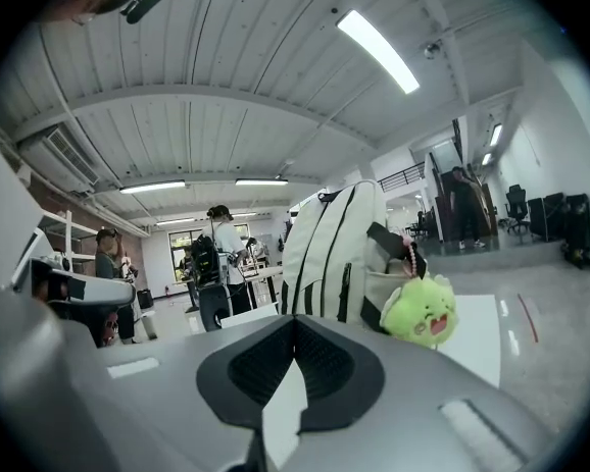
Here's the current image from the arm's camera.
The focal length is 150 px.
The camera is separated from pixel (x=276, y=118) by 6 ft.
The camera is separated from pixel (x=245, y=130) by 7 ft.
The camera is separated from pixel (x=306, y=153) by 10 ft.
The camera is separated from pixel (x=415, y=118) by 7 ft.
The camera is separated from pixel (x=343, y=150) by 10 ft.
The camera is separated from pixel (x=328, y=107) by 6 ft.
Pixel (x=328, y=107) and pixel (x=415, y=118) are 6 ft apart.
